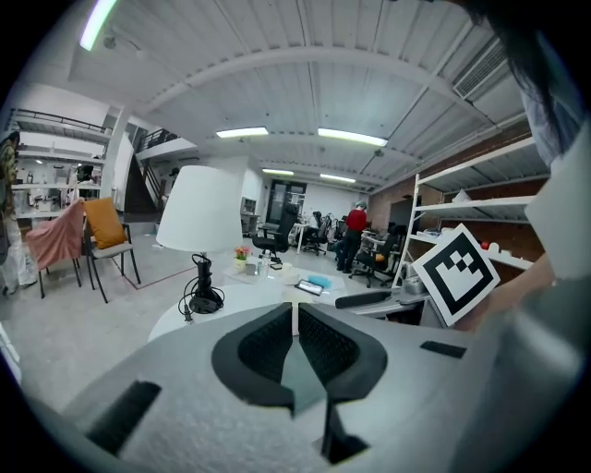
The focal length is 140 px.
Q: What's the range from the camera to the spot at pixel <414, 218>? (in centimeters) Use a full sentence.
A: The spot at pixel <414, 218> has a depth from the camera of 178cm.
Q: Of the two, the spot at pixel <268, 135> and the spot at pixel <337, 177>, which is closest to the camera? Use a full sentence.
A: Comparing how far the spot at pixel <268, 135> and the spot at pixel <337, 177> are from the camera, the nearer is the spot at pixel <268, 135>.
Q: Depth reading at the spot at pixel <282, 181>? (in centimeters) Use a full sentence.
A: From where the picture was taken, the spot at pixel <282, 181> is about 491cm away.
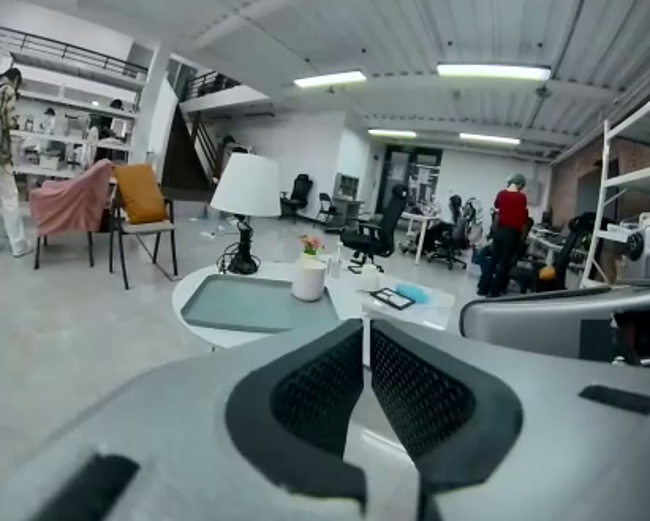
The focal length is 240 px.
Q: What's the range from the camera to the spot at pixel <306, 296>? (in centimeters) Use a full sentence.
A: The spot at pixel <306, 296> has a depth from the camera of 63cm.
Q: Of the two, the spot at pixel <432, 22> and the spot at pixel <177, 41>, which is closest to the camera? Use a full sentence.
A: Comparing how far the spot at pixel <432, 22> and the spot at pixel <177, 41> are from the camera, the nearer is the spot at pixel <432, 22>.
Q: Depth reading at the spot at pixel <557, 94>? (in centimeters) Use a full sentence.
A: From where the picture was taken, the spot at pixel <557, 94> is about 169cm away.
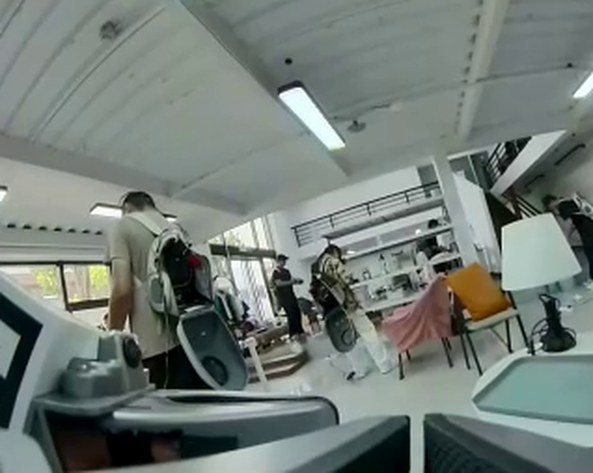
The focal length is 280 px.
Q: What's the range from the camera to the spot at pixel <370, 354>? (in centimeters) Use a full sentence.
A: The spot at pixel <370, 354> has a depth from the camera of 276cm.
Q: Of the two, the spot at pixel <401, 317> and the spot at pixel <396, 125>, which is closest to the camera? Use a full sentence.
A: Comparing how far the spot at pixel <401, 317> and the spot at pixel <396, 125> are from the camera, the nearer is the spot at pixel <401, 317>.
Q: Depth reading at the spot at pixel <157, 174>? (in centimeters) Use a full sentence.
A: From where the picture was taken, the spot at pixel <157, 174> is about 359cm away.
